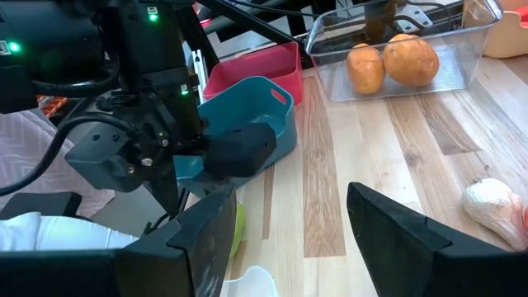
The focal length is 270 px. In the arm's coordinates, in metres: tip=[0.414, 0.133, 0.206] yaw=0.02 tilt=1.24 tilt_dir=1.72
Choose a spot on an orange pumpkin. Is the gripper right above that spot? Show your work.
Orange pumpkin: at (411, 61)
Spot straight below the gripper: below the picture
Gap right in the picture ≈ 0.159 m
Gap up in the picture ≈ 0.299 m
Picture right, in the arm's axes = (cos(yaw), sin(yaw)) = (cos(0.02), sin(0.02)) = (1.000, 0.020)
Picture up, in the arm's axes = (-sin(yaw), cos(yaw)) = (-0.020, 1.000)
Move = gap right · picture right + gap up · picture up = 0.159 · (1.000, 0.020) + 0.299 · (-0.020, 1.000) = (0.153, 0.302) m
Target = tip + move = (0.414, 0.133) + (0.153, 0.302) = (0.567, 0.435) m
Length of the move = √(0.153² + 0.302²) = 0.339 m
Lined up (within 0.02 m)? 0.339 ≥ 0.02, so no
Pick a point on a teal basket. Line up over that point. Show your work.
Teal basket: at (256, 101)
Spot straight below the gripper: below the picture
Gap right in the picture ≈ -0.086 m
Gap up in the picture ≈ 0.355 m
Picture right, in the arm's axes = (cos(yaw), sin(yaw)) = (cos(0.02), sin(0.02)) = (1.000, 0.020)
Picture up, in the arm's axes = (-sin(yaw), cos(yaw)) = (-0.020, 1.000)
Move = gap right · picture right + gap up · picture up = -0.086 · (1.000, 0.020) + 0.355 · (-0.020, 1.000) = (-0.093, 0.353) m
Target = tip + move = (0.414, 0.133) + (-0.093, 0.353) = (0.321, 0.486) m
Length of the move = √((-0.093)² + 0.353²) = 0.365 m
Already lined up (within 0.02 m)? 0.365 ≥ 0.02, so no
